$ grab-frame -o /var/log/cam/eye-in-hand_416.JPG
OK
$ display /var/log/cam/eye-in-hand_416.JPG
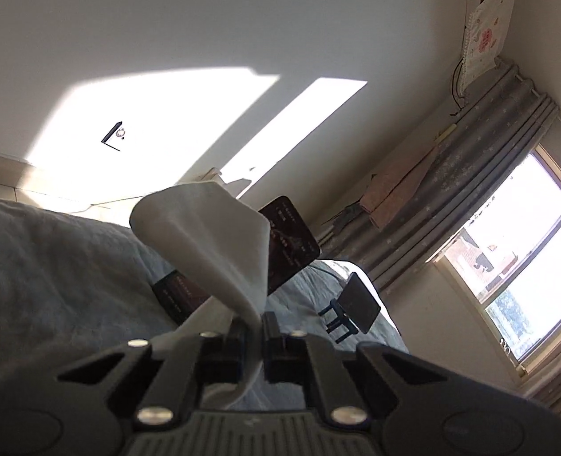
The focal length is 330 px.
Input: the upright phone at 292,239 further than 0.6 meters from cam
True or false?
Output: false
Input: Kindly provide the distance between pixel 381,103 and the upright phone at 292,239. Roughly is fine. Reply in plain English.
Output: The 3D distance between pixel 381,103 and the upright phone at 292,239 comes to 1.7 meters.
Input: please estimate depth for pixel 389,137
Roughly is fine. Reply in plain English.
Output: From the viewpoint of this photo, pixel 389,137 is 2.3 meters away.
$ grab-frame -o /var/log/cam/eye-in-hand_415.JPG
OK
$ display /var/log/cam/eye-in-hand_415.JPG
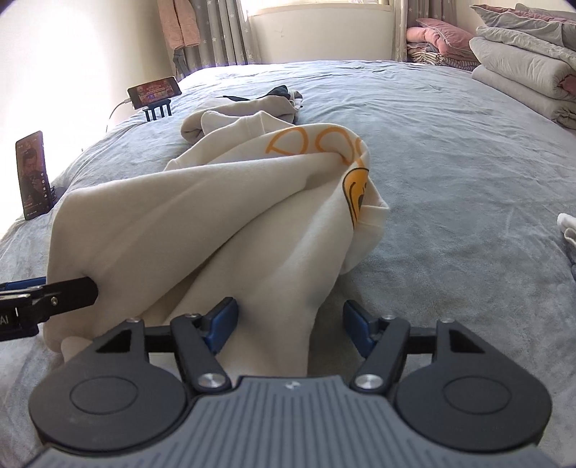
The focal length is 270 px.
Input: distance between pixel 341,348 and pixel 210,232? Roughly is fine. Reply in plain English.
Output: The straight-line distance between pixel 341,348 and pixel 210,232 is 0.1 meters.
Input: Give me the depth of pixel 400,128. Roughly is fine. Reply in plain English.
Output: The z-distance from the camera to pixel 400,128 is 0.4 meters.
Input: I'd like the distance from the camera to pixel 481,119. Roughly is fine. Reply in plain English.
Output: The distance from the camera to pixel 481,119 is 0.4 meters.
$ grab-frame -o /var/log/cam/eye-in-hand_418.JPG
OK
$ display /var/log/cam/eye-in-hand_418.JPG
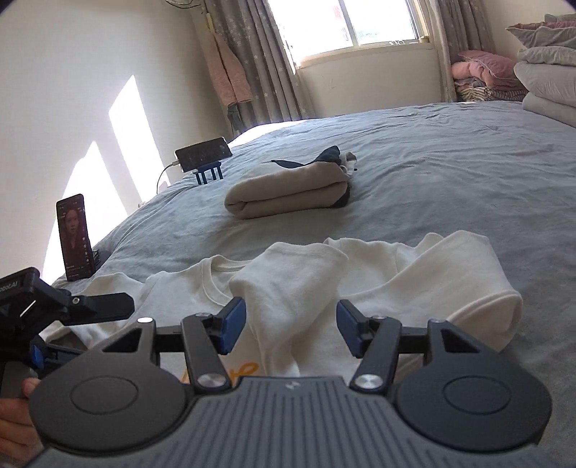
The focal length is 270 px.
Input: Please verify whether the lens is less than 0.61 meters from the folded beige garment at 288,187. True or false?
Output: true
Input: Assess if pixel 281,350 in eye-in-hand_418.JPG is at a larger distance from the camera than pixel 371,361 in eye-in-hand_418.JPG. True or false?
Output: true
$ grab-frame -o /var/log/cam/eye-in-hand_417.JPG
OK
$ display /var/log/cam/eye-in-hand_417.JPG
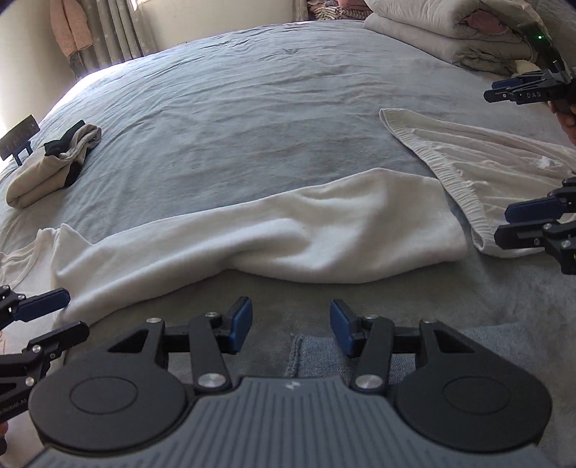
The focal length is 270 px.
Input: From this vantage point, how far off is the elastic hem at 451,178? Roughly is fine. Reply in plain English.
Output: The z-distance from the camera to the elastic hem at 451,178 is 0.2 meters.
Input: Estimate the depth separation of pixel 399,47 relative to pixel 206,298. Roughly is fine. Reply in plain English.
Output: Measured from the camera, pixel 399,47 sits behind pixel 206,298 by 0.4 meters.
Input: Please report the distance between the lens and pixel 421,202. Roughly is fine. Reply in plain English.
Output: Pixel 421,202 has a depth from the camera of 0.2 meters.
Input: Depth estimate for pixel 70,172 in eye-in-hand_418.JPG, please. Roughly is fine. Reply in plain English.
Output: The camera's distance to pixel 70,172 in eye-in-hand_418.JPG comes out to 0.9 meters.
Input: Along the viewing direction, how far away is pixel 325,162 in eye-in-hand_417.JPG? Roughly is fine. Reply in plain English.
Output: Pixel 325,162 in eye-in-hand_417.JPG is at a depth of 0.3 meters.
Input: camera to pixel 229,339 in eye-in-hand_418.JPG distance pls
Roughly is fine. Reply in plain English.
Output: The photo places pixel 229,339 in eye-in-hand_418.JPG at a depth of 0.1 meters.
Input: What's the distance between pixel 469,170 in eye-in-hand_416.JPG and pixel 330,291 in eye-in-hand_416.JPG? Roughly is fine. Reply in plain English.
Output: distance from pixel 469,170 in eye-in-hand_416.JPG to pixel 330,291 in eye-in-hand_416.JPG is roughly 1.9 meters
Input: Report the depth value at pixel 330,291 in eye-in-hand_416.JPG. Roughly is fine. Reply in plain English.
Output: The distance from the camera to pixel 330,291 in eye-in-hand_416.JPG is 0.9 meters.
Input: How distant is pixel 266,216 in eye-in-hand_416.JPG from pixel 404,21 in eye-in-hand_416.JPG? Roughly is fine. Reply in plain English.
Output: The direct distance between pixel 404,21 in eye-in-hand_416.JPG and pixel 266,216 in eye-in-hand_416.JPG works out to 1.4 meters.
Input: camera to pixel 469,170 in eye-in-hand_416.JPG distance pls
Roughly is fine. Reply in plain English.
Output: From the lens, pixel 469,170 in eye-in-hand_416.JPG is about 2.1 meters away.
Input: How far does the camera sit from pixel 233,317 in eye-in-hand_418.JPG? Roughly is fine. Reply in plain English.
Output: The estimated depth of pixel 233,317 in eye-in-hand_418.JPG from the camera is 0.1 meters.
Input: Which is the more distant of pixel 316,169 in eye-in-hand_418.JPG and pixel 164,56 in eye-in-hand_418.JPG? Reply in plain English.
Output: Comparing how far pixel 316,169 in eye-in-hand_418.JPG and pixel 164,56 in eye-in-hand_418.JPG are from the camera, the farther is pixel 164,56 in eye-in-hand_418.JPG.
